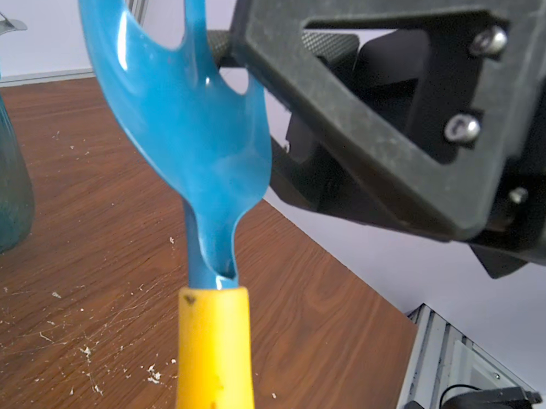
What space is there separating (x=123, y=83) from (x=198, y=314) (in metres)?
0.05

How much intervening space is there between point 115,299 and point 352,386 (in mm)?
291

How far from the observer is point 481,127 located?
4.09 inches

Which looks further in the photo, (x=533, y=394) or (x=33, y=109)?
(x=33, y=109)

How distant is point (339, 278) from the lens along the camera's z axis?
1.900ft

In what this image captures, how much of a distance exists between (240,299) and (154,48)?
2.28 inches

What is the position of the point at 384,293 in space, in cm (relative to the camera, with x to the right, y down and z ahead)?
(18.6, 14.8, 67.4)

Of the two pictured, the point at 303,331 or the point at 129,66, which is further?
the point at 303,331

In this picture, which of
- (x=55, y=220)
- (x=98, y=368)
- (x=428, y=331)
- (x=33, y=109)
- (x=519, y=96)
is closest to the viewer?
(x=519, y=96)

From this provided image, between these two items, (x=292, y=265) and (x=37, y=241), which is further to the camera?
(x=292, y=265)

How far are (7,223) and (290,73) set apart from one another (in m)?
0.35

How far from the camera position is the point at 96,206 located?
437 mm

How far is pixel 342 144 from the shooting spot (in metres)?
0.10

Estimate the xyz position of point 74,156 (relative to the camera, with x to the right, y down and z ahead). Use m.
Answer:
(-0.275, -0.061, 0.479)

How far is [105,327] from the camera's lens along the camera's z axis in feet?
1.10

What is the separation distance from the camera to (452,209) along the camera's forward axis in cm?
10.1

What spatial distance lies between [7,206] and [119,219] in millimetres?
140

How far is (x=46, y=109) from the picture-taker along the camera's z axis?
521 millimetres

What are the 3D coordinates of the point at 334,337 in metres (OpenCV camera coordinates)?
(0.076, 0.163, 0.490)

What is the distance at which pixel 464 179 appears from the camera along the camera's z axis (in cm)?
10.2

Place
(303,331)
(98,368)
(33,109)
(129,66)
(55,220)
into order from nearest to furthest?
(129,66) → (98,368) → (55,220) → (303,331) → (33,109)

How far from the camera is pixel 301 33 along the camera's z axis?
8.9 centimetres
